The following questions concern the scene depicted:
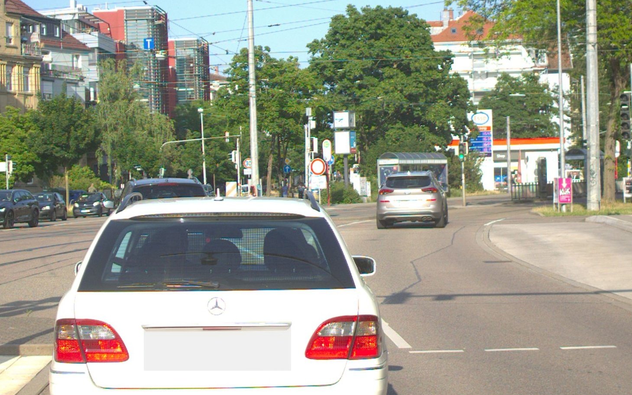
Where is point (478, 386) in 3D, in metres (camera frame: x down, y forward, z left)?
(1.42, 11.26, -1.23)

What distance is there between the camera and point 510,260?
1055 inches

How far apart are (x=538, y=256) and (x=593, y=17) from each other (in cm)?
3425

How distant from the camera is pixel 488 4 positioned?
61037 millimetres

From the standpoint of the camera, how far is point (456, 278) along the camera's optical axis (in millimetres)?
22680

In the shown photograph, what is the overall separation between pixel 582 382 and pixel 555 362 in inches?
47.2

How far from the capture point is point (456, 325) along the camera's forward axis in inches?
618

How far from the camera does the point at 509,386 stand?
1125 cm

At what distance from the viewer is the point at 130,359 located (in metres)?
6.86

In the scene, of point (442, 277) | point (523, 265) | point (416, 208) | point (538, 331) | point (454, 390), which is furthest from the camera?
point (416, 208)

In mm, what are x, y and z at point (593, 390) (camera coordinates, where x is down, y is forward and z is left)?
(1404, 10958, -2039)

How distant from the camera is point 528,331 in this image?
49.1 ft

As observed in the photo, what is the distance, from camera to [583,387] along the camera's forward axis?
1128 cm

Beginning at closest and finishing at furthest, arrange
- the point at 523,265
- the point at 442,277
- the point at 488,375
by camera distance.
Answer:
the point at 488,375
the point at 442,277
the point at 523,265

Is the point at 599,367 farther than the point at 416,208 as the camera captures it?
No

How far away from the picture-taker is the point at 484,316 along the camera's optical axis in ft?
54.5

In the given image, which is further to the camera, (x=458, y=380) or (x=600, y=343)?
(x=600, y=343)

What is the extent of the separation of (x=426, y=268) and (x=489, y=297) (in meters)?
6.13

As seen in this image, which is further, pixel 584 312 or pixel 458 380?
pixel 584 312

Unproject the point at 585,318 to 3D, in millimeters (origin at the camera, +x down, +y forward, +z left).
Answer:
(1314, 16319, -2953)

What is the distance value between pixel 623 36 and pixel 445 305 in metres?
45.8

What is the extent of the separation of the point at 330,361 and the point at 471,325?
346 inches

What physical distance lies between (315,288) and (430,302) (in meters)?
11.9
